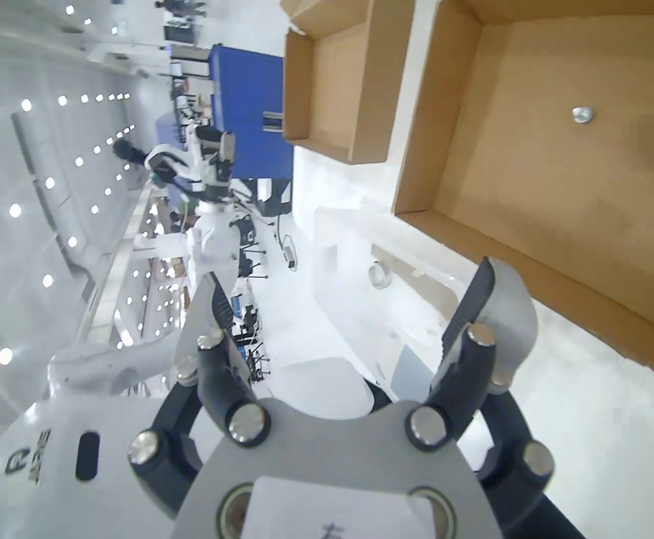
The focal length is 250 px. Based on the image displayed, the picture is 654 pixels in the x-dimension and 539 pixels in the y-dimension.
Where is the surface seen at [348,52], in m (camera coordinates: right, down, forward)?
(0.016, -0.373, 0.431)

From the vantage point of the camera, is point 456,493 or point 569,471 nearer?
point 456,493

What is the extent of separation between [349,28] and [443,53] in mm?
300

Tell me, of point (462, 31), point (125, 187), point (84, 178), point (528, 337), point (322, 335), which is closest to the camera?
point (528, 337)

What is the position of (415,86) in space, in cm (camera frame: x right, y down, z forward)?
(10.2, -22.9, 32.2)

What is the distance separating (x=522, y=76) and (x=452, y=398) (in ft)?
0.957

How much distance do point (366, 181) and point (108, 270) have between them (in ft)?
19.864

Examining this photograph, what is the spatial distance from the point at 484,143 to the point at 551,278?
150 millimetres

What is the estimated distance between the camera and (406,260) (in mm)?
253

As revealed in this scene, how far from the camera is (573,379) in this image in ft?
0.730

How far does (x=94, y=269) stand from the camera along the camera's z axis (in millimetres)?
4297

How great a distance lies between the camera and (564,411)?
230mm

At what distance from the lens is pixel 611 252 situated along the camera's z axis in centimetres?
18.5

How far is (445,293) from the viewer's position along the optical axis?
33.6cm

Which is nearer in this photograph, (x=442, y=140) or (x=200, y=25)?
(x=442, y=140)

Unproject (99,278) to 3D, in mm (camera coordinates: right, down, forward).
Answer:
(-4666, 404, 4349)

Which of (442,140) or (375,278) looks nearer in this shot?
(442,140)

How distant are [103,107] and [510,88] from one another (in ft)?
25.021

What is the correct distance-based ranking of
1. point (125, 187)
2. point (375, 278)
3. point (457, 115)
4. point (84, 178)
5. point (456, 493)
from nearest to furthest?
point (456, 493)
point (457, 115)
point (375, 278)
point (84, 178)
point (125, 187)

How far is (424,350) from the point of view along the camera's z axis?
383 mm

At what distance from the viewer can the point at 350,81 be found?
0.435 m

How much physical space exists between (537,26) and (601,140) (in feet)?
0.390

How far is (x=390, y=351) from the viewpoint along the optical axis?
41.0 cm
